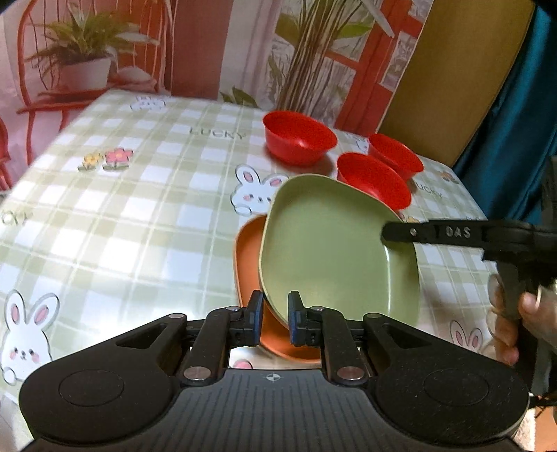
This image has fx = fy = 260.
Query: What's the straight distance from the green square plate @ 330,243 over to pixel 213,413? Tell me briefly.
Result: Around 7.1 in.
Query: How much distance separates the camera from the orange plate @ 248,264? Answer in a sentence.
Result: It's 8.7 in away.
Query: what is distance of pixel 213,413 to the camera
Tell me briefly.
Result: Maybe 1.8 in.
Query: Distance from the orange plate @ 248,264 to the table @ 139,215? Tell me briefly.
Result: Close to 5.4 in.
Query: How far does the camera sit from the table @ 139,215? Tell me briefly.
Result: Looks like 10.1 in.
Query: Now find how far pixel 433,293 is from pixel 126,353. Tell me briefly.
Result: Around 13.5 in, point to point.
